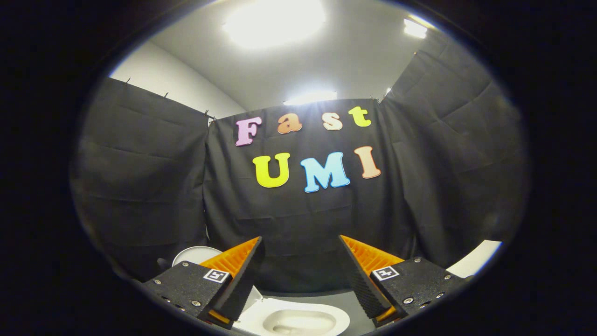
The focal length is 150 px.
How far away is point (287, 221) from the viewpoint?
1.085 metres

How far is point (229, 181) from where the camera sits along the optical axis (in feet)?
3.865

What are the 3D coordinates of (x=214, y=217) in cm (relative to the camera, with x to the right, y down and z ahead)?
(-72.0, 39.9, 104.4)

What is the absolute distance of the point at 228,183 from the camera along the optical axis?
1165 millimetres

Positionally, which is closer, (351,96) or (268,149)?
(268,149)

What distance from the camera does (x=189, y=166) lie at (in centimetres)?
104.7

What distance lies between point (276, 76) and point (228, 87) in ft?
3.201

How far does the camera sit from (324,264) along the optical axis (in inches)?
37.28

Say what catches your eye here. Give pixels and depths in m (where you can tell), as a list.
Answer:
- black cloth wall (139, 186)
- smooth pale ceiling (280, 70): 2.008 m
- toilet lid (193, 254)

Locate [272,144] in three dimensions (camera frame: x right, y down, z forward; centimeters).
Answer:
(-27.6, -30.3, 131.2)

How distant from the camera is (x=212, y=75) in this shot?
1765mm

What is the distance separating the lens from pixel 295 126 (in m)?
1.348

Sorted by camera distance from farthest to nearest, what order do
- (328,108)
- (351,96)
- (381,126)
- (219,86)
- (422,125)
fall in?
(351,96) → (219,86) → (328,108) → (381,126) → (422,125)

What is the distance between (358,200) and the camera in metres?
1.087

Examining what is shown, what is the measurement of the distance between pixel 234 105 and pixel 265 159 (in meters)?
2.240

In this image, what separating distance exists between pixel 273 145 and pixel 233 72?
79.58 inches

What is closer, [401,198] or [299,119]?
[401,198]

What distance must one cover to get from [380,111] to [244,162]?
1434 millimetres
